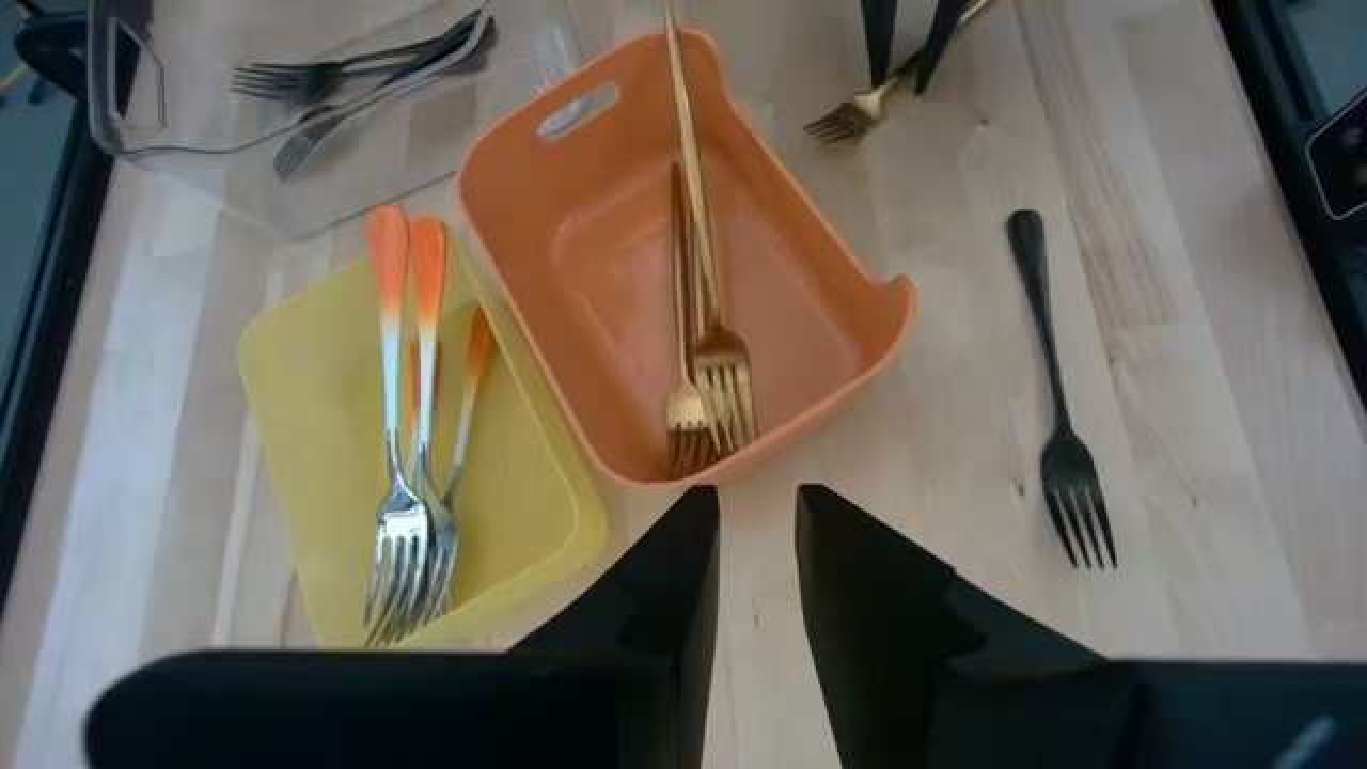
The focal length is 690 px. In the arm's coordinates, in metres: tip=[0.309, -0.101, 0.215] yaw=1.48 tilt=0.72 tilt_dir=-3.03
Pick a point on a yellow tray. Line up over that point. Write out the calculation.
Yellow tray: at (528, 509)
Where the gripper would land: (800, 599)
Gap right in the image ≈ -0.136 m
Gap up in the image ≈ 0.047 m
Image right, in the arm's axes = (cos(yaw), sin(yaw)) = (cos(1.48), sin(1.48)) = (0.091, 0.996)
Image up, in the arm's axes = (-sin(yaw), cos(yaw)) = (-0.996, 0.091)
Move = gap right × image right + gap up × image up = -0.136 × (0.091, 0.996) + 0.047 × (-0.996, 0.091) = (-0.059, -0.131) m
Goal = tip + move = (0.309, -0.101) + (-0.059, -0.131) = (0.250, -0.232) m
Length of the move = √((-0.059)² + (-0.131)²) = 0.144 m
Lined up before the move (within 0.02 m)? 0.144 ≥ 0.02, so no
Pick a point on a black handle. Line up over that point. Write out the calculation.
Black handle: at (1022, 225)
Where the gripper would land: (800, 599)
Gap right in the image ≈ 0.122 m
Gap up in the image ≈ 0.178 m
Image right, in the arm's axes = (cos(yaw), sin(yaw)) = (cos(1.48), sin(1.48)) = (0.091, 0.996)
Image up, in the arm's axes = (-sin(yaw), cos(yaw)) = (-0.996, 0.091)
Move = gap right × image right + gap up × image up = 0.122 × (0.091, 0.996) + 0.178 × (-0.996, 0.091) = (-0.166, 0.138) m
Goal = tip + move = (0.309, -0.101) + (-0.166, 0.138) = (0.143, 0.037) m
Length of the move = √((-0.166)² + 0.138²) = 0.216 m
Lined up before the move (within 0.02 m)? 0.216 ≥ 0.02, so no
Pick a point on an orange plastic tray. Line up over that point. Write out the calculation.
Orange plastic tray: at (562, 193)
Where the gripper would land: (800, 599)
Gap right in the image ≈ -0.116 m
Gap up in the image ≈ 0.215 m
Image right, in the arm's axes = (cos(yaw), sin(yaw)) = (cos(1.48), sin(1.48)) = (0.091, 0.996)
Image up, in the arm's axes = (-sin(yaw), cos(yaw)) = (-0.996, 0.091)
Move = gap right × image right + gap up × image up = -0.116 × (0.091, 0.996) + 0.215 × (-0.996, 0.091) = (-0.225, -0.096) m
Goal = tip + move = (0.309, -0.101) + (-0.225, -0.096) = (0.084, -0.197) m
Length of the move = √((-0.225)² + (-0.096)²) = 0.245 m
Lined up before the move (within 0.02 m)? 0.245 ≥ 0.02, so no
